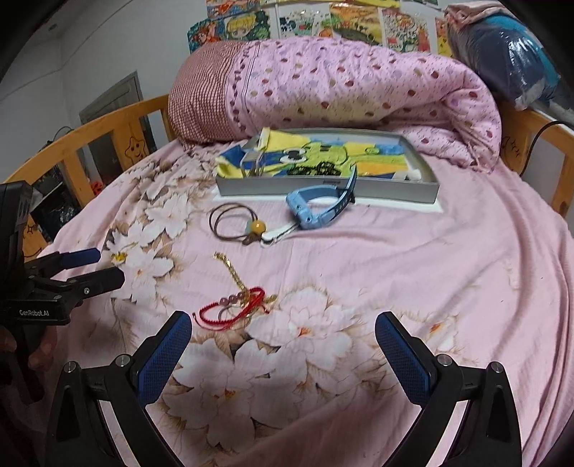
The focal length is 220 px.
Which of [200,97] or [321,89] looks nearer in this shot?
[321,89]

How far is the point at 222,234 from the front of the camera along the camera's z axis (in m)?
0.268

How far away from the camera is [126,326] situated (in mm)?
173

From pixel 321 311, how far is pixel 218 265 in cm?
12.0

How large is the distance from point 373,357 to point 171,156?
26.14 inches

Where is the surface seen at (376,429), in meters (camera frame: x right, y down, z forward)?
(0.061, 0.117, 0.099)

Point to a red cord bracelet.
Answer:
(231, 305)

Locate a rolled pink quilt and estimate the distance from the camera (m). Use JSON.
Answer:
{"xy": [341, 90], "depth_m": 0.361}

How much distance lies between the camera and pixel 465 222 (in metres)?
0.219

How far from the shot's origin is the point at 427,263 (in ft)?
0.621

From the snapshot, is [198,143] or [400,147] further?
[198,143]

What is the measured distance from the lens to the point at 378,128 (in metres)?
0.449

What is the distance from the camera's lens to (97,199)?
14.86 inches

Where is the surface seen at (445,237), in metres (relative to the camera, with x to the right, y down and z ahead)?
(0.191, -0.016, 0.207)

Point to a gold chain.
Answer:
[233, 271]

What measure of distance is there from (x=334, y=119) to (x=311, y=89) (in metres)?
0.089

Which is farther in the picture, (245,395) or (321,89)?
(321,89)

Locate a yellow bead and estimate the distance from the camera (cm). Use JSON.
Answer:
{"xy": [258, 227], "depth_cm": 24.7}

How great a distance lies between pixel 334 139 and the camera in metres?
0.459

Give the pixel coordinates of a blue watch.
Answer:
(318, 207)

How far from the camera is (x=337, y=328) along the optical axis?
16.2cm

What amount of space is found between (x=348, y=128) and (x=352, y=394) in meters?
0.533

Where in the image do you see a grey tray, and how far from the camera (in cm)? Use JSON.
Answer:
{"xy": [394, 190], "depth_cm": 27.1}
